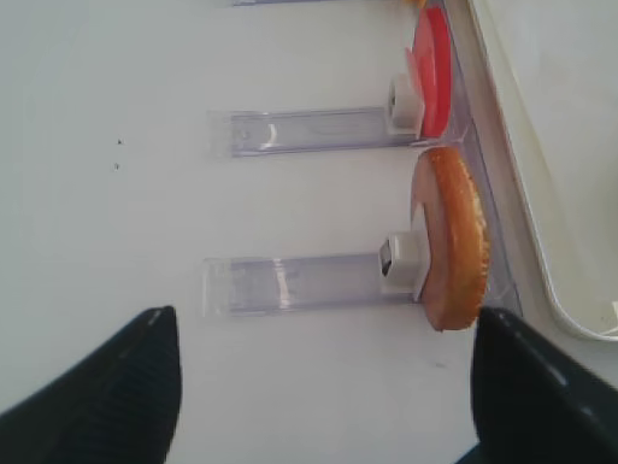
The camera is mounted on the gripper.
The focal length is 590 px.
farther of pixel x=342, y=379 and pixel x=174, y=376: Pixel x=342, y=379
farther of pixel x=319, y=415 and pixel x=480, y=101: Pixel x=480, y=101
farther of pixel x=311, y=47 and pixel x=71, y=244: Pixel x=311, y=47
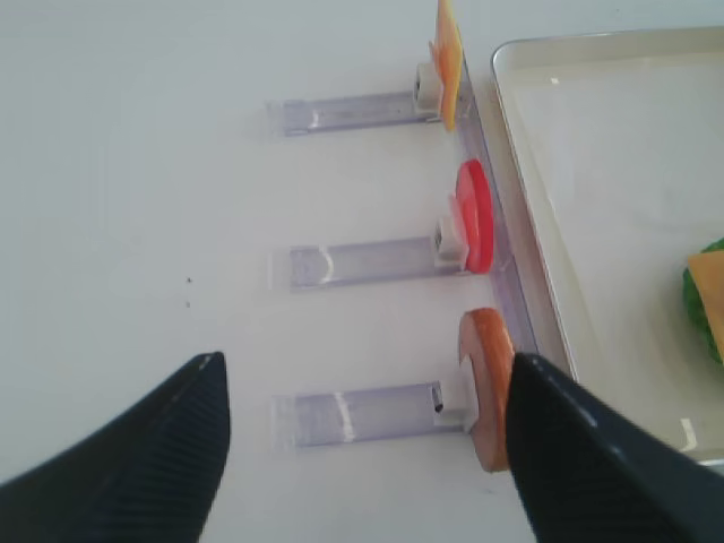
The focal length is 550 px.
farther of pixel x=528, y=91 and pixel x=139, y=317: Pixel x=528, y=91
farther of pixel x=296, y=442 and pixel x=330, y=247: Pixel x=330, y=247
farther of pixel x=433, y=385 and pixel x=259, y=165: Pixel x=259, y=165
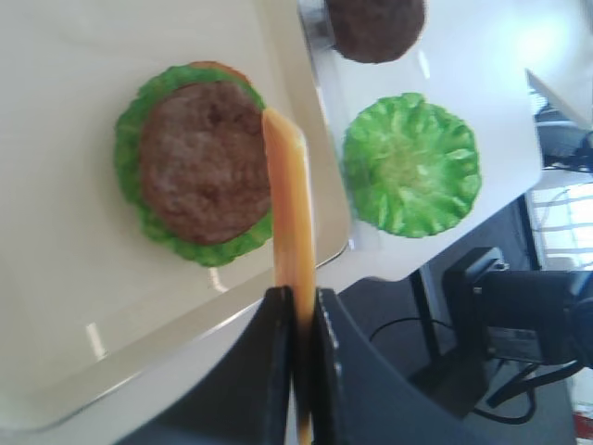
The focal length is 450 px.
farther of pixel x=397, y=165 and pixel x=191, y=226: Pixel x=397, y=165
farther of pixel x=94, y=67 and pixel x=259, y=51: Pixel x=259, y=51
